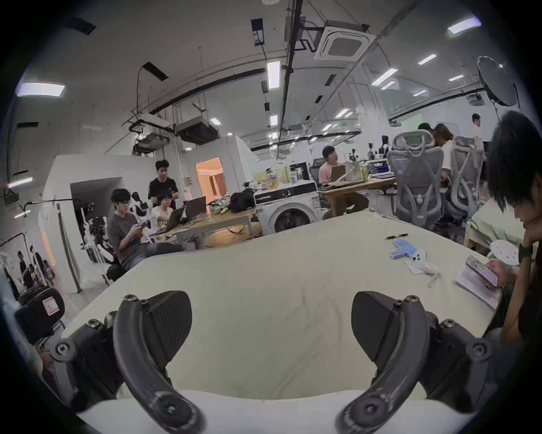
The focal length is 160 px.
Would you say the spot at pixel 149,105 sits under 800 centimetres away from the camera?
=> Yes.
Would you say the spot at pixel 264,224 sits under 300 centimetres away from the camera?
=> Yes.
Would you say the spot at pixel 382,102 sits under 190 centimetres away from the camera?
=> No.
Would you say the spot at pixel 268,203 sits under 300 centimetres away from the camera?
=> Yes.
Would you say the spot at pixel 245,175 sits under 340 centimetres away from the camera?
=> No.
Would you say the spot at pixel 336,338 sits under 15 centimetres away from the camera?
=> No.
